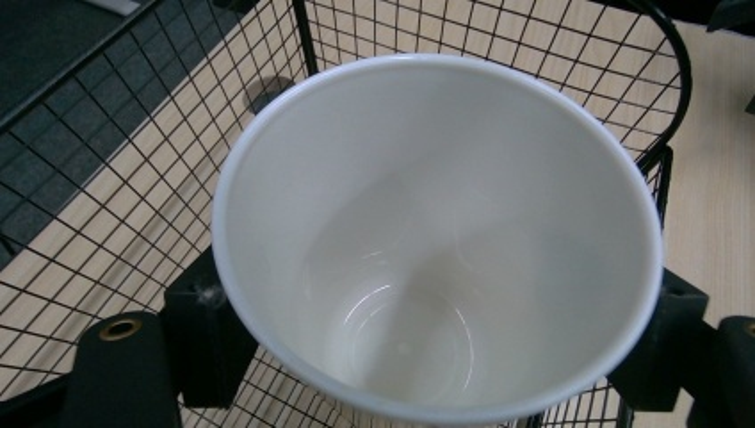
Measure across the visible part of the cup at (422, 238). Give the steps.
Real span ≈ 6.3 cm
Edges: (212, 238), (661, 238)
Span in pixels = 661 − 212 = 449 px
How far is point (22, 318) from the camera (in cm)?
25.1
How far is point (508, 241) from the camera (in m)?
0.09
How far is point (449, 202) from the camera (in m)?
0.09
